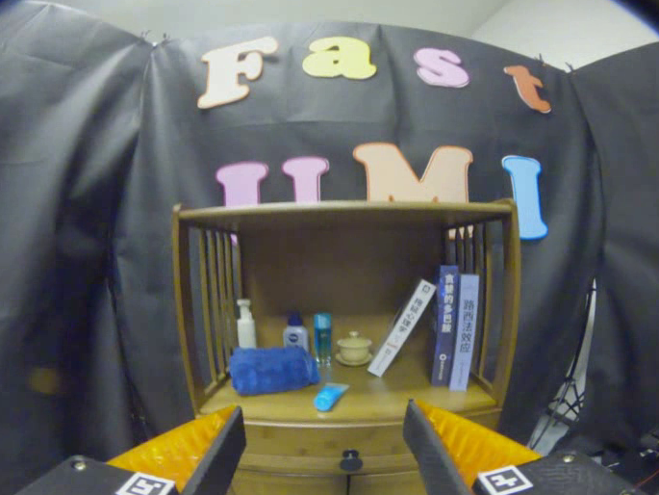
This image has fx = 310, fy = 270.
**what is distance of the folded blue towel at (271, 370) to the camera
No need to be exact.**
0.56 m

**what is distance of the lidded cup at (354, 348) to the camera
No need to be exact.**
0.69 m

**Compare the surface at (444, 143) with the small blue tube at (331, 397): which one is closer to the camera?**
the small blue tube at (331, 397)

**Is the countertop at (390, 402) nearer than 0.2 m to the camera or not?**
no

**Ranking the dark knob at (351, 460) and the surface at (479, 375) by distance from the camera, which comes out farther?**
the surface at (479, 375)

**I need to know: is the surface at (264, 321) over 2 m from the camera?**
no

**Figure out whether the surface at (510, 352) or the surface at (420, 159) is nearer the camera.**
the surface at (510, 352)

